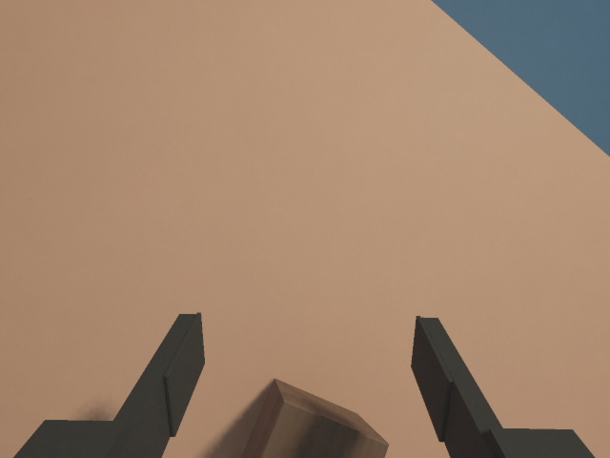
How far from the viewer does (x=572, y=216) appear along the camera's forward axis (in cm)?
18.9

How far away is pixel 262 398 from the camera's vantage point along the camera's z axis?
15.3cm

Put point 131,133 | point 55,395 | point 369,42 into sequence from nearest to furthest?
point 55,395, point 131,133, point 369,42

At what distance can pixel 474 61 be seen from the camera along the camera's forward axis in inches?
7.74

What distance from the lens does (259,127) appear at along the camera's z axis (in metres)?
0.173

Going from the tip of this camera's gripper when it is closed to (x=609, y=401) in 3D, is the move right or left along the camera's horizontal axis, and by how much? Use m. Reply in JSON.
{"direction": "right", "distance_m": 0.134}

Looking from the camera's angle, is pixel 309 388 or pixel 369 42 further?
pixel 369 42

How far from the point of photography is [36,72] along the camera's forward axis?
0.162 metres

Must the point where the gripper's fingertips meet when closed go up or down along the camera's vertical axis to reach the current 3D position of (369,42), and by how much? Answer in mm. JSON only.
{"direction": "up", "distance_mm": 121}

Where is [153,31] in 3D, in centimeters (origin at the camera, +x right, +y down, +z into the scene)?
(-6.6, -8.7, 17.3)

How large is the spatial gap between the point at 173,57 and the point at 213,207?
0.226 ft

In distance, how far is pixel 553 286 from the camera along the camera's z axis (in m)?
0.181

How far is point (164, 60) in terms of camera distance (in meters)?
0.172

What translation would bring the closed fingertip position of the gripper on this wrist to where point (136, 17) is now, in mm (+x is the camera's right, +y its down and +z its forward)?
(-74, -124, 59)

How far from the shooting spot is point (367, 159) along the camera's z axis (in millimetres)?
178

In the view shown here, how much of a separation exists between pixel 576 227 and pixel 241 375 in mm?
168

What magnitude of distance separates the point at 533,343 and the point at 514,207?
6.1 cm

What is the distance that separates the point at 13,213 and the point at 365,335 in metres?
0.146

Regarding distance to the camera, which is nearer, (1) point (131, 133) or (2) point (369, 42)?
(1) point (131, 133)

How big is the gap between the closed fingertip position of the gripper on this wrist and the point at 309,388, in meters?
0.053

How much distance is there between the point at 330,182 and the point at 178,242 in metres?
0.068

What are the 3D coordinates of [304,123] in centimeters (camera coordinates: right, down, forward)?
(0.0, -4.7, 17.6)

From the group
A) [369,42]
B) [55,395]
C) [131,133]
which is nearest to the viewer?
[55,395]

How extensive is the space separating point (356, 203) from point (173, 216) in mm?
77

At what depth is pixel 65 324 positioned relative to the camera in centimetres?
14.7

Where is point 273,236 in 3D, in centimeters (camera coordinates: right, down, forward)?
(-1.3, 0.3, 16.5)

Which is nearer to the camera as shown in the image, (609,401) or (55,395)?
(55,395)
